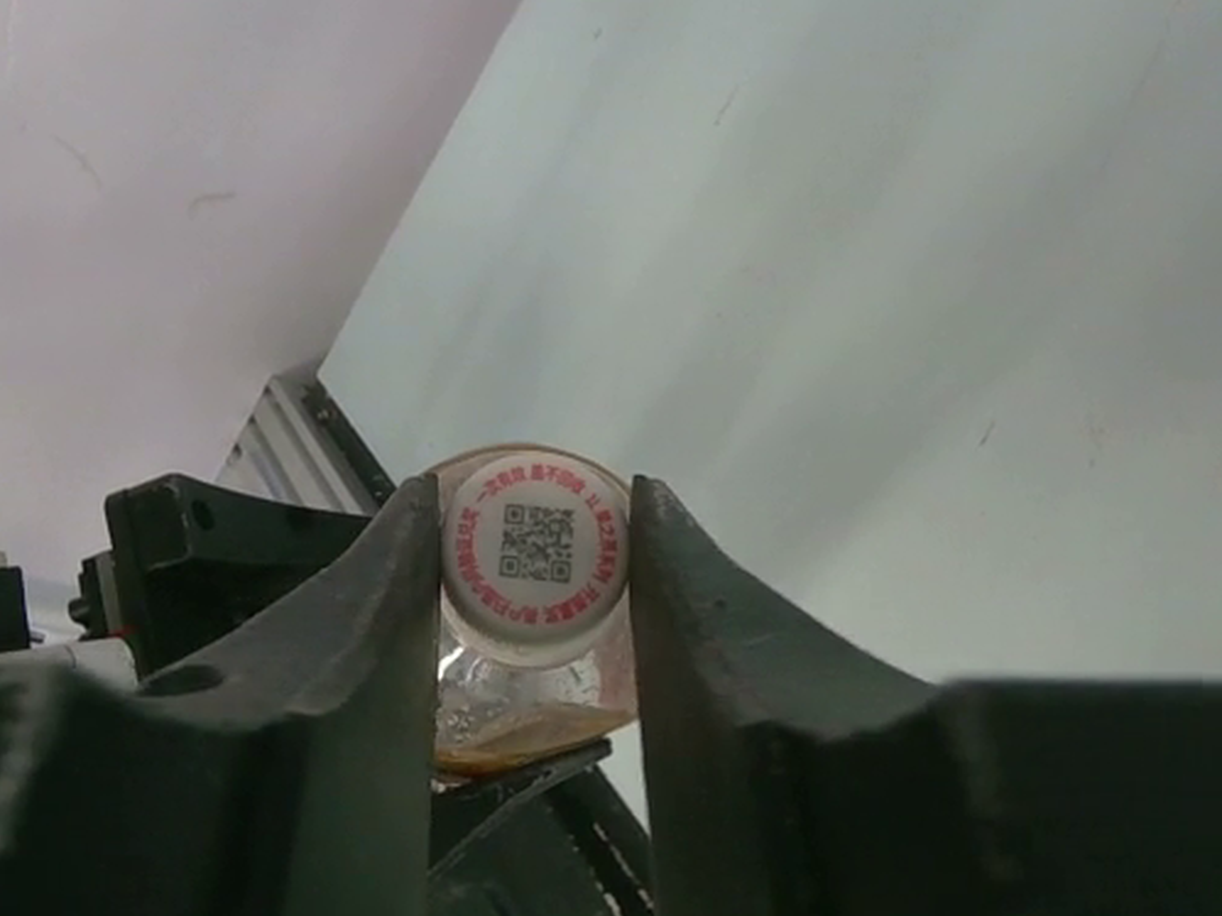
Is the width of the white cap at <539, 520> larger than 4 centimetres? no
What 3D move in camera directions (left/right, up/down, forward/back) takes the white cap at <539, 520> to the position of the bottle at <532, 630>? (in centimetres) Positive means right and up and forward. (-0.1, -1.3, -0.6)
